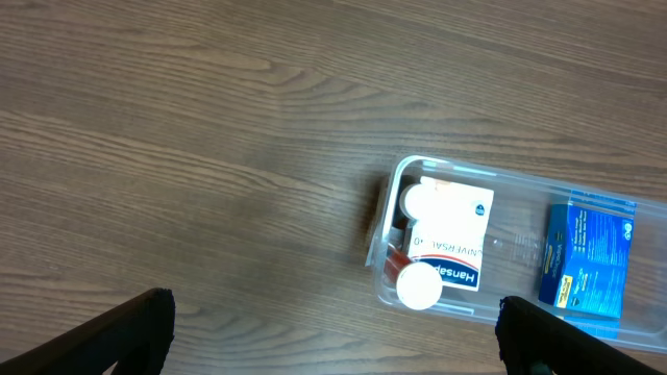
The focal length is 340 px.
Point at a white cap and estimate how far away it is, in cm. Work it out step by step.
Position in the image: (420, 280)
Opposite edges: (418, 261), (418, 309)
Apparent size = 309 − 261 = 48 px
True size ≈ 3.5 cm
Distance = focal length × true size ÷ apparent size = 340 × 3.5 ÷ 48 = 24.8 cm
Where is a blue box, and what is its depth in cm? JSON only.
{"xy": [589, 241], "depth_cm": 36.4}
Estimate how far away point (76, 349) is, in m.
0.061
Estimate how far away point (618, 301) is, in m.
0.365
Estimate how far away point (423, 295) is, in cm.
24.4
